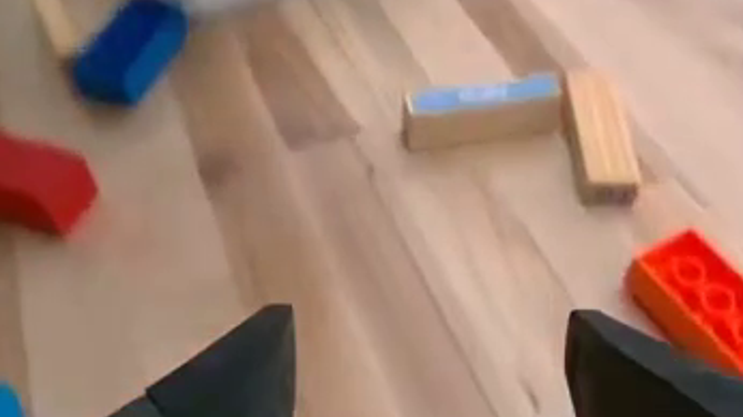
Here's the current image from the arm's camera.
One person says the tan wooden block seen at (598, 123) is left of the red block seen at (20, 181) in the camera view; another says right. Which word did the mistaken person use: left or right?
A) left
B) right
Answer:
A
Looking from the camera, where would a wedge on the red block seen at (20, 181) stop it from drifting sideways into the tan wooden block seen at (598, 123), left or right?
A) left
B) right
Answer:
B
